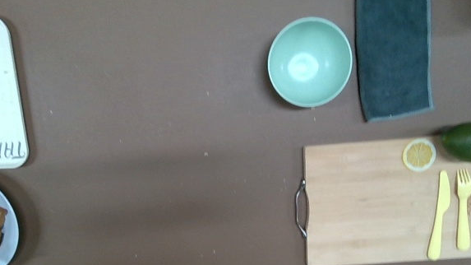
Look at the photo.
**Question:** If I flick the cutting board near [372, 206] sideways toward whichever left-or-right border of the image is closest, does it go right or left?
**Answer:** right

**Question:** Sorting detections by x ascending, would the plate near [5, 253] come after or before an object sitting exactly at the image centre?
**Answer:** before

